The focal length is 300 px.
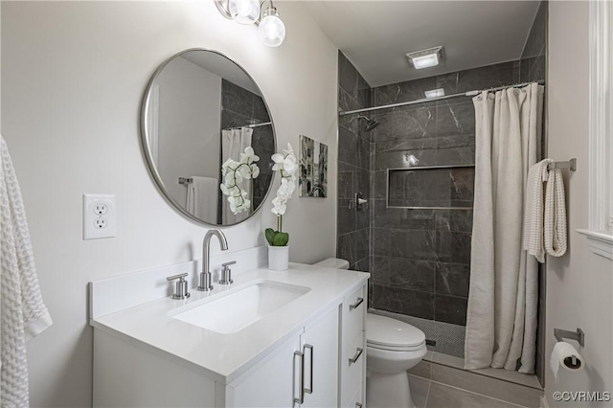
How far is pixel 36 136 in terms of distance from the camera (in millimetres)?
761

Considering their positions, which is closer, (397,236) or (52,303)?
(52,303)

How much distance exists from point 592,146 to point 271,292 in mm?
1363

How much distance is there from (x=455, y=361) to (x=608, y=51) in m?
2.05

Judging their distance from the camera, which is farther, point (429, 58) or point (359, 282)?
point (429, 58)

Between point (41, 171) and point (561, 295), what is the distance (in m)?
2.15

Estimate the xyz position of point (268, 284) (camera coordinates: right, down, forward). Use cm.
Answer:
(-16, 35, 128)

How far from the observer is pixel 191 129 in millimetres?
1189

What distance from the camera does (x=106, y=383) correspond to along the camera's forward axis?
32.7 inches

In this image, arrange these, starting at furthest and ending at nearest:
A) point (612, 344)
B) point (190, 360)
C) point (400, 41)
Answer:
point (400, 41), point (612, 344), point (190, 360)

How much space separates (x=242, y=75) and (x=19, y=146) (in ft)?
3.03

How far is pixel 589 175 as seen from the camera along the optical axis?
115 cm

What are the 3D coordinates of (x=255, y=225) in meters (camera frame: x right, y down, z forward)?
(-0.26, 0.11, 1.52)

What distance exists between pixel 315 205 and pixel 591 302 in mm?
1439

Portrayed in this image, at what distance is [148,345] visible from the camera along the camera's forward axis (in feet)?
2.33

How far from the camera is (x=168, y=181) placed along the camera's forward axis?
3.53ft

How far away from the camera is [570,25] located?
140 cm

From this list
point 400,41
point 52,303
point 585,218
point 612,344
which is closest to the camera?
point 52,303

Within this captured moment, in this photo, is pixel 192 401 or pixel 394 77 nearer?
pixel 192 401

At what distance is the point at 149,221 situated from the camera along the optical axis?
1.02 metres

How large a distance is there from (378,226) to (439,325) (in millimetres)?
1076

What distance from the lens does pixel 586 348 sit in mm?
1144

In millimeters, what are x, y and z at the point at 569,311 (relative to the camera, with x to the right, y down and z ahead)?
(1209, 495, 1378)
